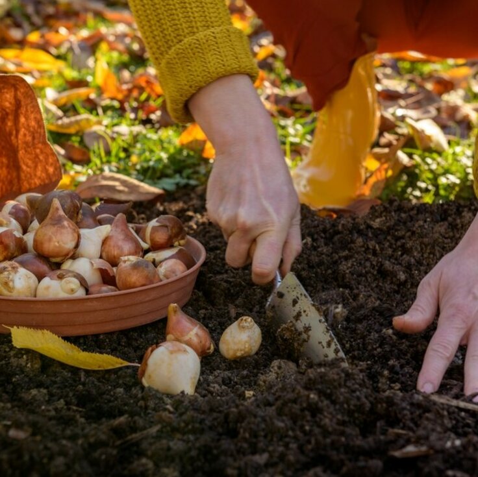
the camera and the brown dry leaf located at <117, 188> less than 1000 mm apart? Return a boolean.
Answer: false
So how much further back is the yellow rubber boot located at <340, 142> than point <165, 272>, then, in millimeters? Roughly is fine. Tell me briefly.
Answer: Depth difference is 396 mm.
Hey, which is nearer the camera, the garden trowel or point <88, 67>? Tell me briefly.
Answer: The garden trowel is closest.
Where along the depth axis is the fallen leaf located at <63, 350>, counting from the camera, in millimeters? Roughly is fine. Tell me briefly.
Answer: 991 mm, roughly.
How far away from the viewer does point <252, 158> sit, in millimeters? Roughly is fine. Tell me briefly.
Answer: Close to 1065 mm.
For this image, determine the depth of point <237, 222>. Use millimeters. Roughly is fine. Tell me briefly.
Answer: It's 1037 mm away.
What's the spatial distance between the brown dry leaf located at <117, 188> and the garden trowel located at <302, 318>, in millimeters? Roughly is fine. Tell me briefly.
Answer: Just about 390 mm.
